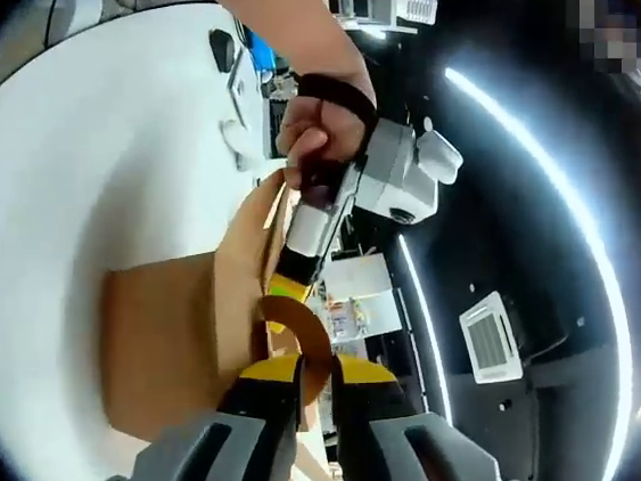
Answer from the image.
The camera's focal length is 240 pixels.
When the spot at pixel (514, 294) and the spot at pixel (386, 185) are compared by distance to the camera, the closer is the spot at pixel (386, 185).
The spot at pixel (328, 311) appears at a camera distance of 3.61 m.
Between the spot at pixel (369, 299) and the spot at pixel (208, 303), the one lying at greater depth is the spot at pixel (369, 299).
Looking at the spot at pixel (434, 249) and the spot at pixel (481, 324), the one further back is the spot at pixel (434, 249).
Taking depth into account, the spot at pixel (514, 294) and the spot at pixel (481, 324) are 0.52 m apart.
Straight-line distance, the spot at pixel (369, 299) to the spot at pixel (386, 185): 4.12 m.
